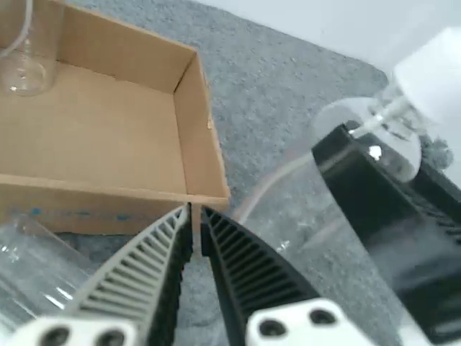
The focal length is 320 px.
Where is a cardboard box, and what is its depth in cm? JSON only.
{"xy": [111, 149], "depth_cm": 24.9}
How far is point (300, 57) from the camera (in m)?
0.543
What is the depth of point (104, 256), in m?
0.207
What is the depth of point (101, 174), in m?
0.234
